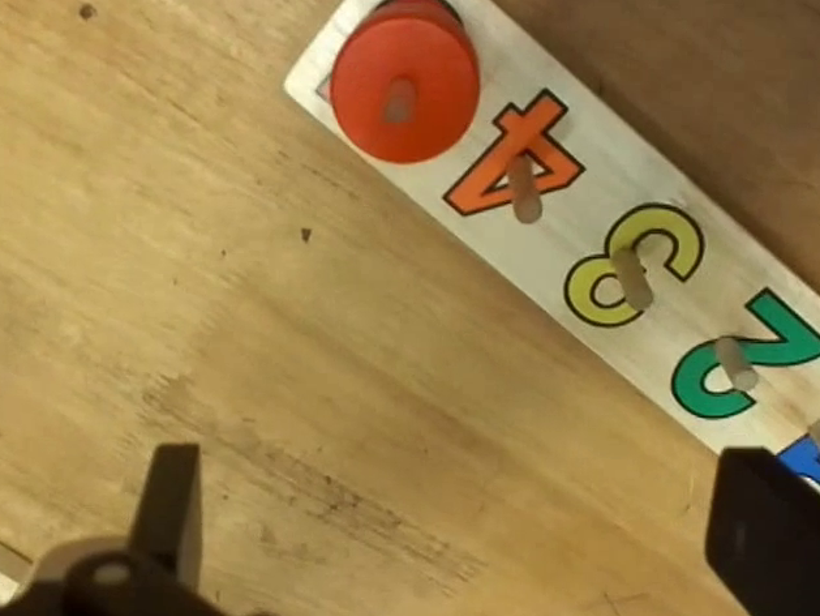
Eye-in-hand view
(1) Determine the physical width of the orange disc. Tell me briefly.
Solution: Roughly 3.6cm.
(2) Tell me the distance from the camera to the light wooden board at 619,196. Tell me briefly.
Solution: 27.6cm.
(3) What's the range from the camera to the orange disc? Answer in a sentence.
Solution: I'd say 22.9cm.
